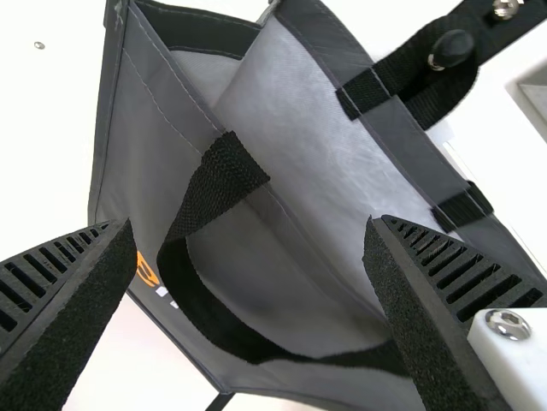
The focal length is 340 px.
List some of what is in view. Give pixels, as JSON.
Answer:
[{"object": "bag", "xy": [282, 94]}]

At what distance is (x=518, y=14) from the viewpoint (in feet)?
0.627

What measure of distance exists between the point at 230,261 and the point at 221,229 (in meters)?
0.026

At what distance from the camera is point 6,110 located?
0.475 meters

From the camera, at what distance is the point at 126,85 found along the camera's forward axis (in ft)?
0.593

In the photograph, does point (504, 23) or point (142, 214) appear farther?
point (142, 214)

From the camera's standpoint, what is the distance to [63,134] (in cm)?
50.3

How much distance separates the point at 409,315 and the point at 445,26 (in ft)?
0.633

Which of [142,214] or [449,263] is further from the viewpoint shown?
[142,214]

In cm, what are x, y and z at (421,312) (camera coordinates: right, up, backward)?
(3.2, -2.4, -7.3)

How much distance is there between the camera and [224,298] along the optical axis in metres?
0.237

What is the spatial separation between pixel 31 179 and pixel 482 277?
1.778ft

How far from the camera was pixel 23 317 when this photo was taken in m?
0.068

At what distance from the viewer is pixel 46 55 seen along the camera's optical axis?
1.757 feet

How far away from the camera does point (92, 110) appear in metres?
0.542

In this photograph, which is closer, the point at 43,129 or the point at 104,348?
the point at 104,348

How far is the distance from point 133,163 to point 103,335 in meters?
0.319

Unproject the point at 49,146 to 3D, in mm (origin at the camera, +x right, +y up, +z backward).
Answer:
(-329, 85, -486)
